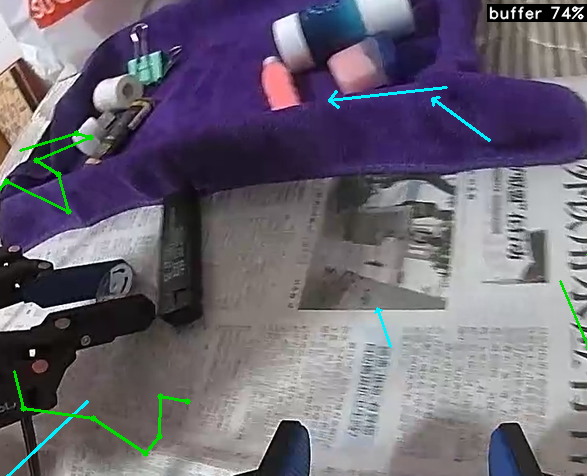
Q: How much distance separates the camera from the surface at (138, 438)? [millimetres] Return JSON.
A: {"answer_mm": 188}
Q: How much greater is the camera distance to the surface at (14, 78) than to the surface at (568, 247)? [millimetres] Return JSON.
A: {"answer_mm": 620}
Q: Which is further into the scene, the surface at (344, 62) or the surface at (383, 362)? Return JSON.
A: {"answer": "surface at (344, 62)"}
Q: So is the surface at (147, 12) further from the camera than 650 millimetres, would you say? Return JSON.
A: {"answer": false}
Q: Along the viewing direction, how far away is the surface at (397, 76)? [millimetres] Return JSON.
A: {"answer_mm": 235}
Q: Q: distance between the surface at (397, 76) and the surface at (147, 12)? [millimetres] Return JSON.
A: {"answer_mm": 374}
